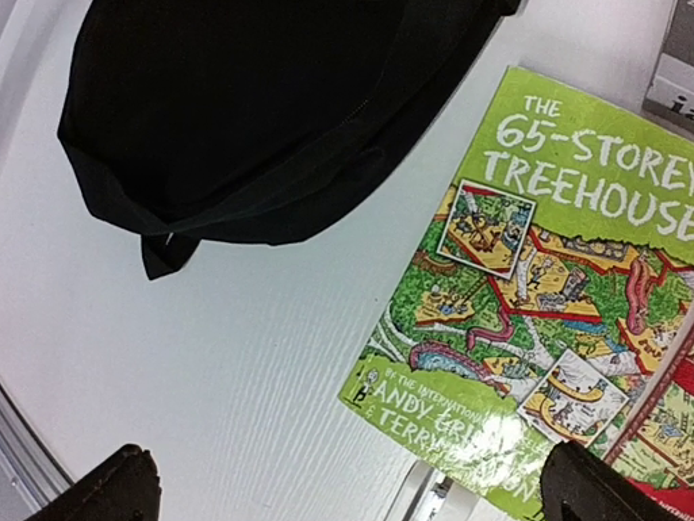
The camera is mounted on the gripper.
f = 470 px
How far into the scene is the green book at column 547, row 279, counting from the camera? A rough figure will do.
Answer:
0.20 m.
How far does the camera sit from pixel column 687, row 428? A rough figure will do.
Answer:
0.17 m.
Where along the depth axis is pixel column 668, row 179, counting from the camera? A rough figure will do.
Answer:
0.17 m.
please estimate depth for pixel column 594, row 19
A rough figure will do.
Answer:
0.21 m.
